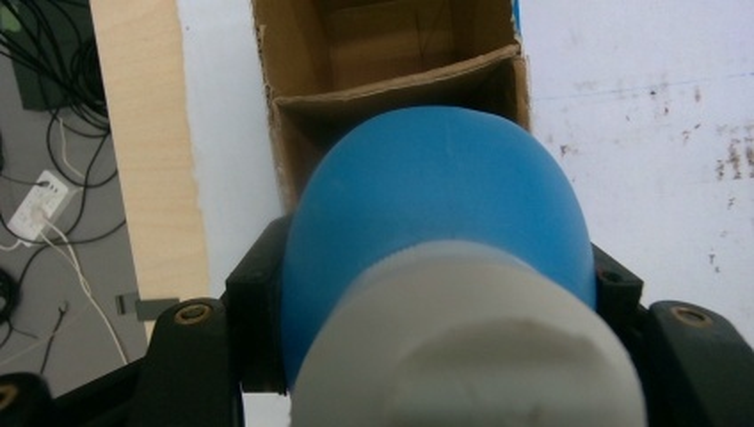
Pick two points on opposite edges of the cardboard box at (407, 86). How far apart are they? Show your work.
Actual size ≈ 9.8 cm
Endpoints: (268, 105), (524, 71)
Apparent size = √((524 - 268)² + (105 - 71)²) = 258 px
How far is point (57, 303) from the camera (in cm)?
111.9
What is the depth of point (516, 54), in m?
0.142
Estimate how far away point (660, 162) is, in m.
0.296
